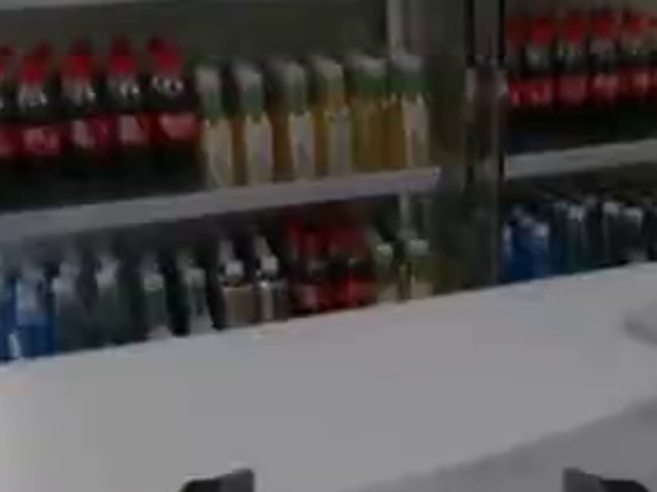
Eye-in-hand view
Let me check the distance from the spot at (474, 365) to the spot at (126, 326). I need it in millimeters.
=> Approx. 955 millimeters
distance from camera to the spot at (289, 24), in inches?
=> Approx. 66.3 inches
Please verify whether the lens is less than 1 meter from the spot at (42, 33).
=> No
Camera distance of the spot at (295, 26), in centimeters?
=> Approx. 169.1 centimeters
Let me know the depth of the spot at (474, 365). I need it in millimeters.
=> Approx. 559 millimeters
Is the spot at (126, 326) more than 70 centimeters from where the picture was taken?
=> Yes
